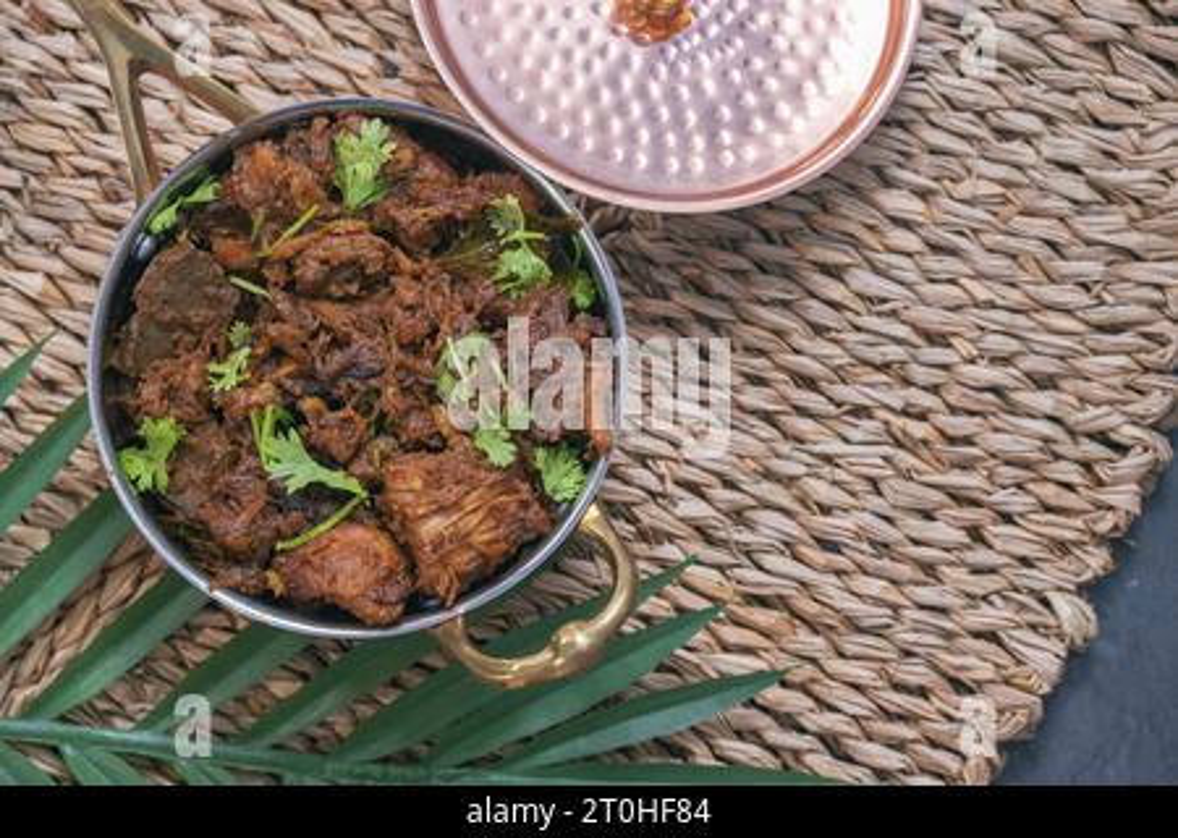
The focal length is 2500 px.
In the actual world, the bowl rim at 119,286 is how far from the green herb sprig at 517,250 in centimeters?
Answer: about 11.2 centimetres
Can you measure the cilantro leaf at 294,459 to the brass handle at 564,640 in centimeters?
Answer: about 8.9 centimetres
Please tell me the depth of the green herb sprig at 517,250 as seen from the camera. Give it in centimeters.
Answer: about 71.0 centimetres
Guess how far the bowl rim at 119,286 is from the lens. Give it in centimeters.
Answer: about 70.0 centimetres
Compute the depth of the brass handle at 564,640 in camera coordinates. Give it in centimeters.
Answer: about 68.5 centimetres
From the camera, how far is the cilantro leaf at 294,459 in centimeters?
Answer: about 68.7 centimetres
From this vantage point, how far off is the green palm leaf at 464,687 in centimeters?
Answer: about 74.1 centimetres
